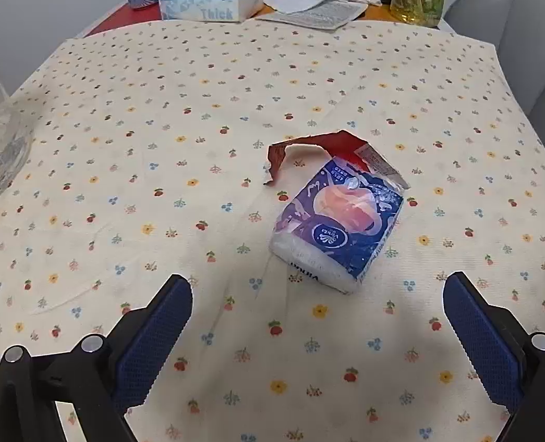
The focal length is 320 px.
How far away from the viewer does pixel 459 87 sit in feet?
0.954

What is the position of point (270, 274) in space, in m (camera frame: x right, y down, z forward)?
(-0.002, 0.031, 0.182)

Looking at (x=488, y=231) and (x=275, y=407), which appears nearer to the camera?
(x=275, y=407)

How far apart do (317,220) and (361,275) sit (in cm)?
3.9

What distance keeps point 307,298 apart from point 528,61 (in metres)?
0.623

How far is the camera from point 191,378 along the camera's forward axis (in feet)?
0.493

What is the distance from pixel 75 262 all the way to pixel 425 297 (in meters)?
0.223

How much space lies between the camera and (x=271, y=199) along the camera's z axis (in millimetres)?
212

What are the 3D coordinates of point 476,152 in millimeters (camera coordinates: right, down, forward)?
(176, -56, 232)

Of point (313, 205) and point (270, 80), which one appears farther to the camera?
point (270, 80)

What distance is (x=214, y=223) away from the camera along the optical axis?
203mm

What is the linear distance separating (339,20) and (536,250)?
385 millimetres

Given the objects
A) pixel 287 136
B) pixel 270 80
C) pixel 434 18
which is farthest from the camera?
pixel 434 18

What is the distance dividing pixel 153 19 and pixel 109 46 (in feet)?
0.348

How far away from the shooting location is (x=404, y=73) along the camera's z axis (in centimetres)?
29.8

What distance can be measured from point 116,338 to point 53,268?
0.154 meters

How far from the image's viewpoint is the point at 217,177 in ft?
0.736

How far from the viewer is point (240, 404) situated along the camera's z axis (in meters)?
0.142

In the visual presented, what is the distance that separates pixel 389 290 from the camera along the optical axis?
0.172 m

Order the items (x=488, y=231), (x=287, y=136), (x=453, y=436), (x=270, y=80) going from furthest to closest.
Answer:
(x=270, y=80) > (x=287, y=136) > (x=488, y=231) > (x=453, y=436)

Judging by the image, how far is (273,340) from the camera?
0.161m

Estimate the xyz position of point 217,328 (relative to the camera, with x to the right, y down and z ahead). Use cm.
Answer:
(-3.1, 5.8, 16.5)

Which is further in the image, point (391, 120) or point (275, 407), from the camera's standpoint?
point (391, 120)
